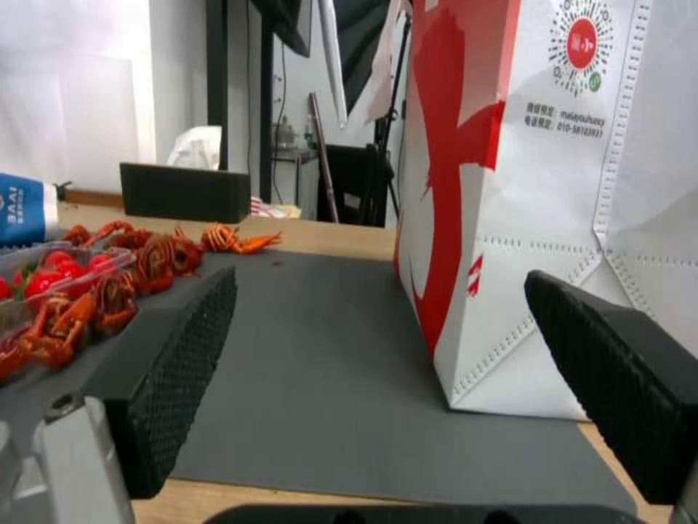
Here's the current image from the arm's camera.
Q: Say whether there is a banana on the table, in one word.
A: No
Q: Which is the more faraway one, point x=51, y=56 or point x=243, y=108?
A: point x=243, y=108
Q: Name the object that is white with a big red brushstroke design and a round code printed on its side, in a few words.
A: A takeaway bag
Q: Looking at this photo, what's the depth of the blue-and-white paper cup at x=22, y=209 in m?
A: 0.47m
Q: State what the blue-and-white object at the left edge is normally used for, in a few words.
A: Holding drinks
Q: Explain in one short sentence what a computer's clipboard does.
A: It temporarily holds copied or cut data so it can be pasted elsewhere.
